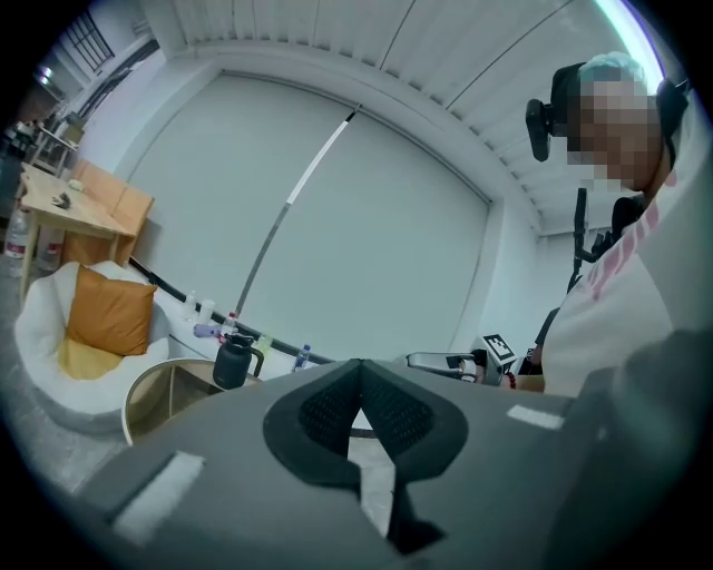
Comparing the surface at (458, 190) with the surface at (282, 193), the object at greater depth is the surface at (458, 190).
